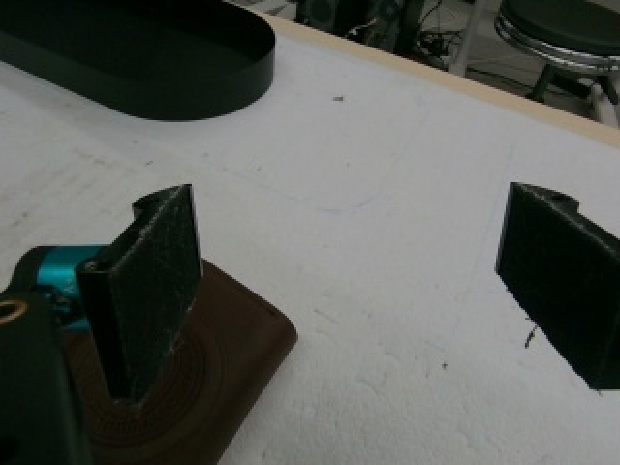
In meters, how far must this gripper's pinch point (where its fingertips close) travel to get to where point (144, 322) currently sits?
0.053

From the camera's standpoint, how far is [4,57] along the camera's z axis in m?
0.331

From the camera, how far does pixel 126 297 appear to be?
7.7cm

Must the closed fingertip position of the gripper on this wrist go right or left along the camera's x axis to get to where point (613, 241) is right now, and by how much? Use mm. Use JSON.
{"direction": "right", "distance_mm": 49}

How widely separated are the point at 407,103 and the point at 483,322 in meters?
0.210

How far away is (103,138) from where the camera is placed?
0.281 metres

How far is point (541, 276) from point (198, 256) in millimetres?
86

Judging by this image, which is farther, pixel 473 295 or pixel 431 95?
pixel 431 95

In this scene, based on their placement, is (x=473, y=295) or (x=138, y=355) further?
(x=473, y=295)

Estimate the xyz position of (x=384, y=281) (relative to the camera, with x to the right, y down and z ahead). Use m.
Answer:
(0.040, 0.026, 0.224)

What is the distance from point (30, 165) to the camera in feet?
0.842

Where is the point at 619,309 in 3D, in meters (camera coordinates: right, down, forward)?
(0.056, 0.014, 0.075)

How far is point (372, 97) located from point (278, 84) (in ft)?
0.266

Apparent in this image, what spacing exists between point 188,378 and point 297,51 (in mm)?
337

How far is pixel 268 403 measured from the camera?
17.6 centimetres

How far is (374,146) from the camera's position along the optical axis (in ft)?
1.007

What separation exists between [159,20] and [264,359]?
0.376 meters

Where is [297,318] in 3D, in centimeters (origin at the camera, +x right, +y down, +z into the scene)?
(-0.6, 4.2, 20.4)

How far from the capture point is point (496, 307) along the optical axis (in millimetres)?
219

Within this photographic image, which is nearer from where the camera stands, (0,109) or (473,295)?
(473,295)

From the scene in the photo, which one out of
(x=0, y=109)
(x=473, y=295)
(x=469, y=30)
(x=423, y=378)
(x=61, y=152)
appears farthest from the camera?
(x=469, y=30)

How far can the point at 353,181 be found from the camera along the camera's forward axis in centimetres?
27.7

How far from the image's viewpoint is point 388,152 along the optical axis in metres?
0.304

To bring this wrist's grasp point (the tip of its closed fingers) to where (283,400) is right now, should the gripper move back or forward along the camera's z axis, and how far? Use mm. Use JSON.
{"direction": "forward", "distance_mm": 65}

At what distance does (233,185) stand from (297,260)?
0.069m

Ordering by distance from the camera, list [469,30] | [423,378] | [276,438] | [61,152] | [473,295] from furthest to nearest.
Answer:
[469,30] → [61,152] → [473,295] → [423,378] → [276,438]

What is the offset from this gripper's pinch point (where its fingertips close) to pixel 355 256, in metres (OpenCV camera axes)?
(0.015, 0.005, 0.121)
